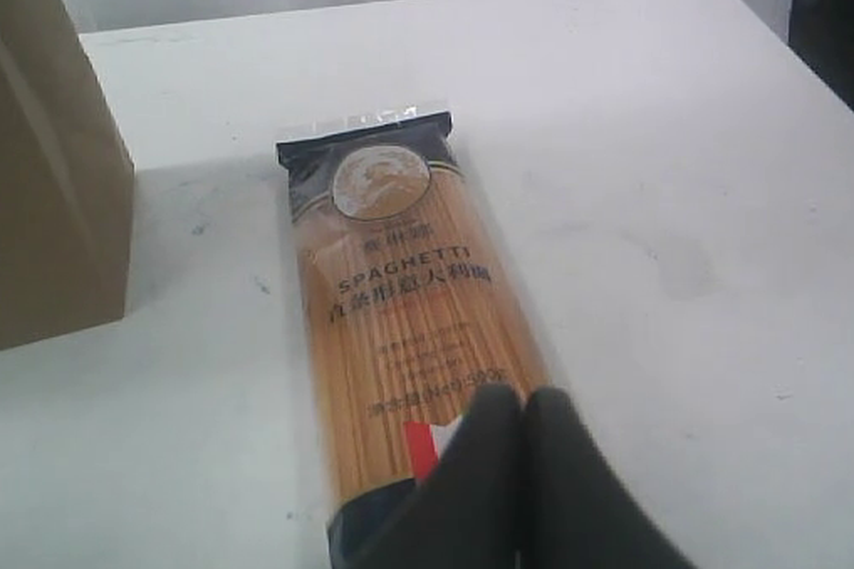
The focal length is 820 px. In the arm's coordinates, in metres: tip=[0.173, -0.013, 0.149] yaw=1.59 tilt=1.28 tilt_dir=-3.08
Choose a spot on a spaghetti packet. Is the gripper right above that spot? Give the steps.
Spaghetti packet: at (415, 321)
Going straight down, the gripper lands: below the picture
Offset right in the picture ≈ -0.058 m
Offset up in the picture ≈ 0.166 m
Picture right, in the arm's axes = (cos(yaw), sin(yaw)) = (cos(1.59), sin(1.59)) = (-0.019, 1.000)
Picture up, in the arm's axes = (-sin(yaw), cos(yaw)) = (-1.000, -0.019)
Move = offset right · picture right + offset up · picture up = -0.058 · (-0.019, 1.000) + 0.166 · (-1.000, -0.019) = (-0.165, -0.061) m
New position = tip + move = (0.173, -0.013) + (-0.165, -0.061) = (0.008, -0.074) m
Length of the move = √((-0.165)² + (-0.061)²) = 0.176 m
Lined up (within 0.02 m)? 0.176 ≥ 0.02, so no
